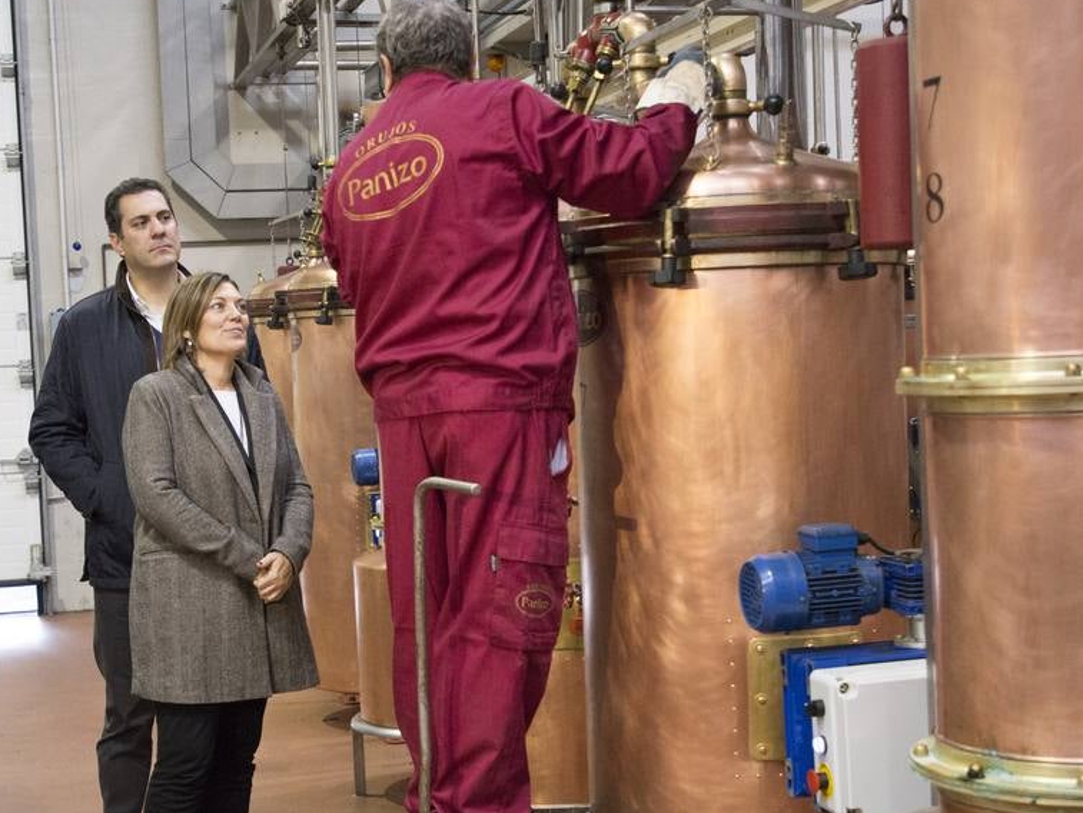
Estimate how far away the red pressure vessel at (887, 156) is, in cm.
210.0
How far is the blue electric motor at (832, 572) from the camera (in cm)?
251.6
